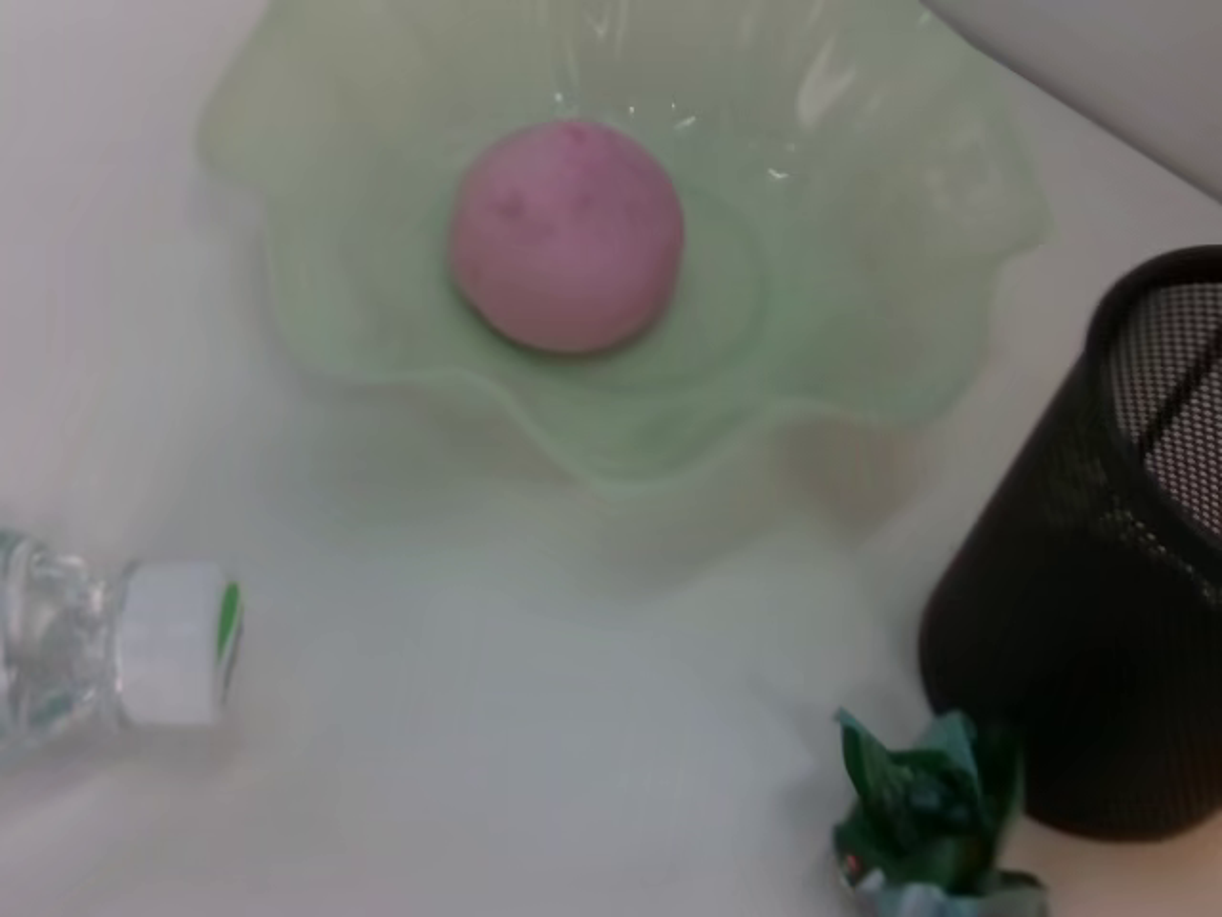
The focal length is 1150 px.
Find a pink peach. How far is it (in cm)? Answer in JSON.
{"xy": [568, 234], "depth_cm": 30.4}
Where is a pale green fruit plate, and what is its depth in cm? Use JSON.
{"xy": [860, 289], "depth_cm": 34.4}
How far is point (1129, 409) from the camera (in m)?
0.246
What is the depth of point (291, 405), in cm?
31.5
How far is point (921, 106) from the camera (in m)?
0.343
